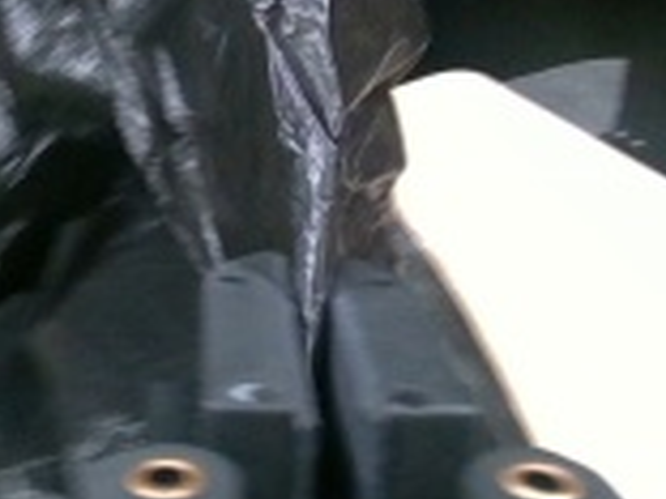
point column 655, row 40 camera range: 161.7cm.
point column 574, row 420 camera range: 43.7cm.
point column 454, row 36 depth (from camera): 153.2cm.
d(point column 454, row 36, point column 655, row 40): 34.4cm.
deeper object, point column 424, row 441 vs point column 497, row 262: Point column 497, row 262.
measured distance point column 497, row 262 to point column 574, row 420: 12.1cm.
